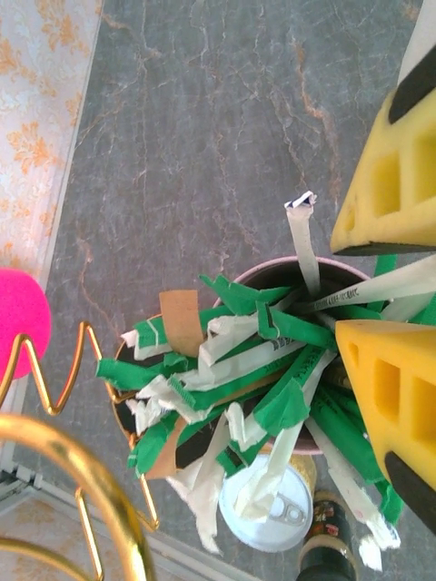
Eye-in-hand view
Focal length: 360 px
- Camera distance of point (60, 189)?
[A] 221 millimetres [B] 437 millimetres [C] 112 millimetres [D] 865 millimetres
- [B]
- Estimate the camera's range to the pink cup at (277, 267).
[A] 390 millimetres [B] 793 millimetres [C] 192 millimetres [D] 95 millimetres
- [C]
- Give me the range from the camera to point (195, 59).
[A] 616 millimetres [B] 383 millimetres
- [B]
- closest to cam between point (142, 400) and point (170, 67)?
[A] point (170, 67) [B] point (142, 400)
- [B]
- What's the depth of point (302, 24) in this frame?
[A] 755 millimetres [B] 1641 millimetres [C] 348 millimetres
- [C]
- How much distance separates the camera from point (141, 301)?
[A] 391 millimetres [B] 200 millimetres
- [A]
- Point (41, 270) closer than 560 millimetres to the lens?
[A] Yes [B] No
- [A]
